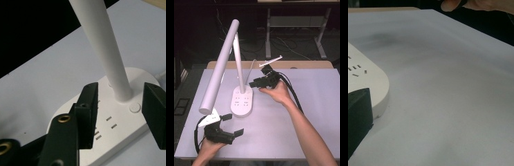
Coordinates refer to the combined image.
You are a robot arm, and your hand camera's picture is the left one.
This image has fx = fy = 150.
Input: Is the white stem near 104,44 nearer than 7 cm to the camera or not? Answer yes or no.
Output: no
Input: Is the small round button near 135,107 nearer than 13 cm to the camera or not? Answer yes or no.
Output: no
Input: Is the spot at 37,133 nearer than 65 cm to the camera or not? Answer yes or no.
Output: yes
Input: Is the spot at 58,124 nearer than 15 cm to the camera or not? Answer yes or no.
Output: yes
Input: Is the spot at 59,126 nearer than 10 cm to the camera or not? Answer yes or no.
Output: yes
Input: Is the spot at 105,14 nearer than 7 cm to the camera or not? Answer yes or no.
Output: no
